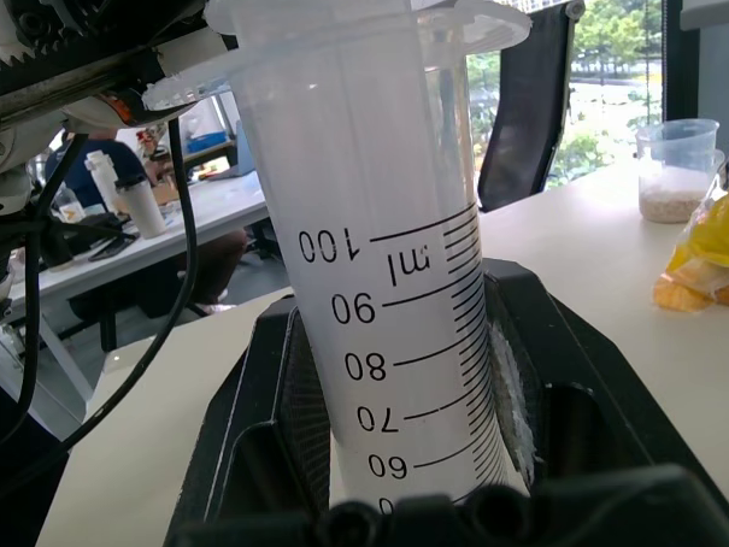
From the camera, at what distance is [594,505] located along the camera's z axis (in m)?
0.055

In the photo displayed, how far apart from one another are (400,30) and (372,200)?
0.022m

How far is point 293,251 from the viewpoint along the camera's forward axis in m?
0.071

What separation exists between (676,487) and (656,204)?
506mm

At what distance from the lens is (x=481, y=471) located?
0.083 meters

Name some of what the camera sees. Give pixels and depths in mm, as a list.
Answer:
- syringe [382, 260]: 67 mm

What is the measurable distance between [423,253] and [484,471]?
4.3cm

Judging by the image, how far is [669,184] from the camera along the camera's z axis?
466 mm

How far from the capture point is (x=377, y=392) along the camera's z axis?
7.5cm

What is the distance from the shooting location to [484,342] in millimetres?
79

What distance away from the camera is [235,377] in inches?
2.67

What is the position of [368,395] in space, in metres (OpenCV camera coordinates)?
(0.001, 0.020, 0.076)

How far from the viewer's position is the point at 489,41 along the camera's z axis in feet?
0.241

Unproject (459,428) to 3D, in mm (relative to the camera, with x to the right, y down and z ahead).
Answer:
(16, 26, 79)

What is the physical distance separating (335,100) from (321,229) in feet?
0.057
